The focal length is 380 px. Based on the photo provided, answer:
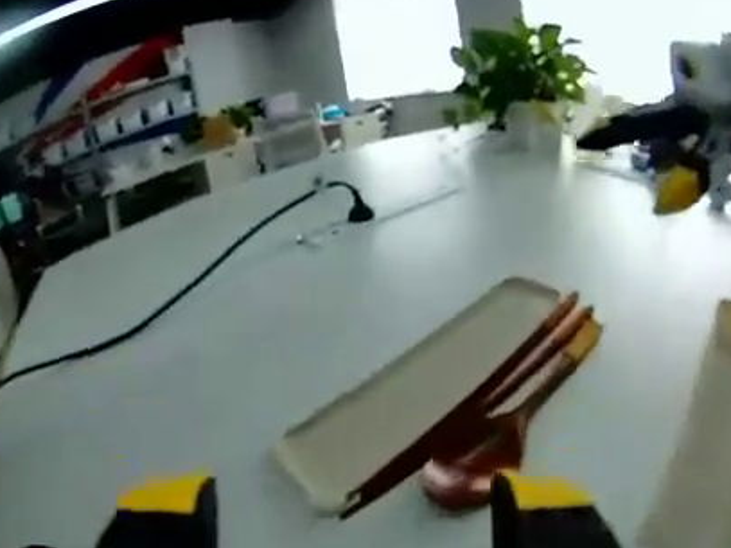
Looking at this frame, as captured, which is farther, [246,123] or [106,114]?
[106,114]

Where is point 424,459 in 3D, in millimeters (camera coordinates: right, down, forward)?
(31, 94, 175)

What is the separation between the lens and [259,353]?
0.916 ft

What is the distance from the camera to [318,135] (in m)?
2.651

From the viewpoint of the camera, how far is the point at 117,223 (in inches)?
98.53

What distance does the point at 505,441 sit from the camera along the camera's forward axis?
0.531ft

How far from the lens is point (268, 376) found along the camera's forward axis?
0.253m

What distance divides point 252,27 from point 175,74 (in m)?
1.280

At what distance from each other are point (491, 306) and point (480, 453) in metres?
0.153

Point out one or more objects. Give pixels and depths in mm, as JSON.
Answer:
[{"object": "cutlery case", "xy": [410, 390], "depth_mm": 221}, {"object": "wooden spoon", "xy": [476, 464], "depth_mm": 150}, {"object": "white bench", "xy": [221, 335], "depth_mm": 309}]

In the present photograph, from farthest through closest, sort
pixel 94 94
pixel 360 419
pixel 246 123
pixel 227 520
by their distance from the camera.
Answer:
pixel 94 94 → pixel 246 123 → pixel 360 419 → pixel 227 520

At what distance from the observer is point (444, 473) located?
14.8 cm

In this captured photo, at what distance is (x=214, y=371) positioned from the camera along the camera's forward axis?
266 millimetres

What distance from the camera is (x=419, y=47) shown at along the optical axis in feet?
9.926

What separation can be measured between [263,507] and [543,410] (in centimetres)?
16.4

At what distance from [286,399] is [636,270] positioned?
0.346 meters

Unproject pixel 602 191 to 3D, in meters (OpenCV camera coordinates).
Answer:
(0.406, -0.153, 0.546)

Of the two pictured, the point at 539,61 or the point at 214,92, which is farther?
the point at 214,92
